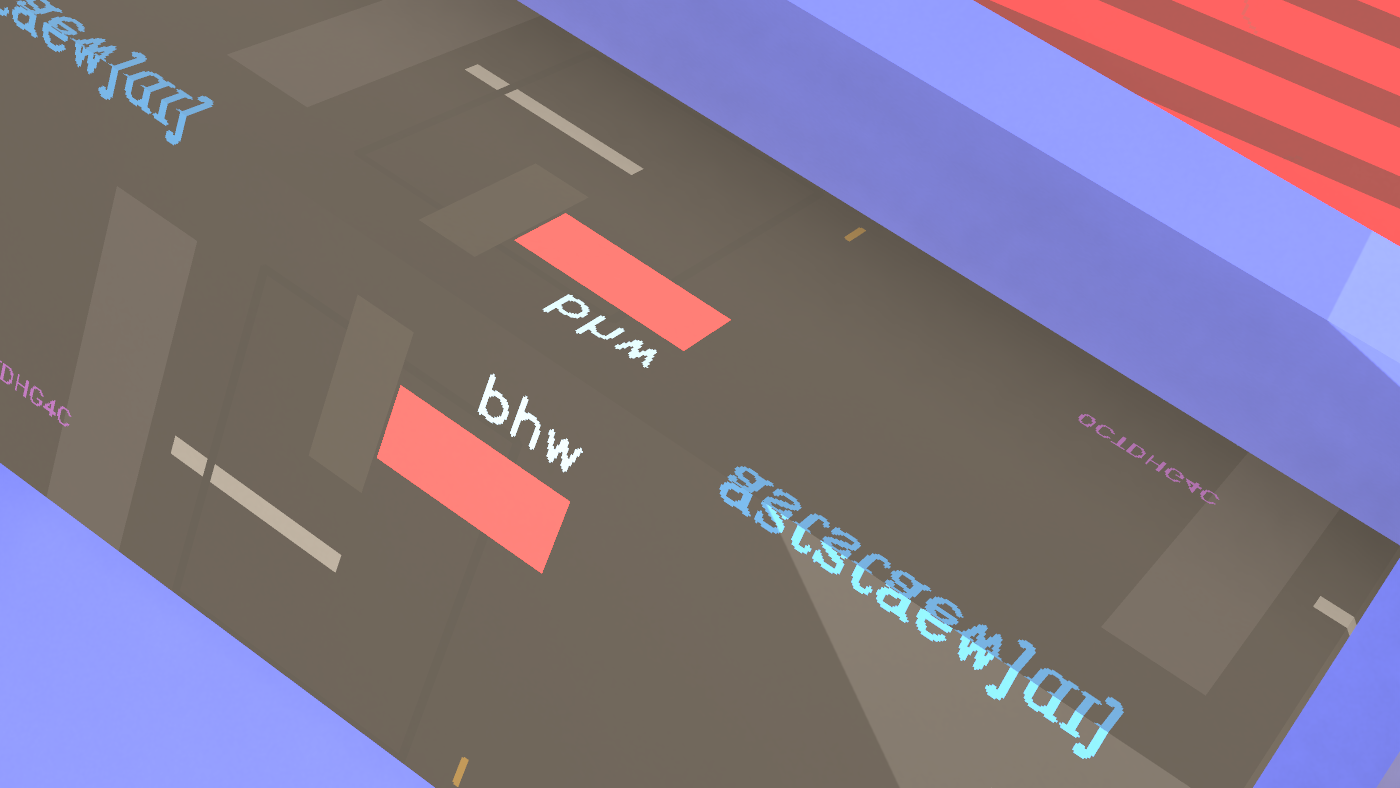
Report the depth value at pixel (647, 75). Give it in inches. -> 15.3 inches.
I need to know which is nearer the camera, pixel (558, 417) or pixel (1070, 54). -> Pixel (558, 417).
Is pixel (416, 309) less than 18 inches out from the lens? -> Yes.
